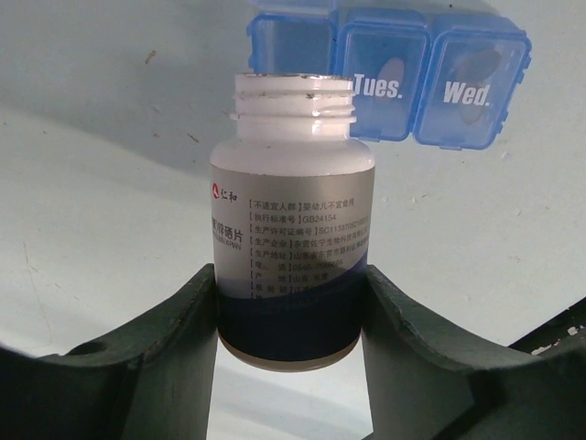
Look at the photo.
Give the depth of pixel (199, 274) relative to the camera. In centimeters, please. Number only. 12.7
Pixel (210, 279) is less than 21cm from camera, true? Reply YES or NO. YES
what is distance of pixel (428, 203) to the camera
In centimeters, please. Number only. 18.3
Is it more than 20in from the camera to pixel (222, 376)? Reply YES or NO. NO
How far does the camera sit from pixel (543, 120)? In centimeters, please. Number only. 14.8
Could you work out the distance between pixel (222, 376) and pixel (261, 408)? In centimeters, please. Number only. 6.4
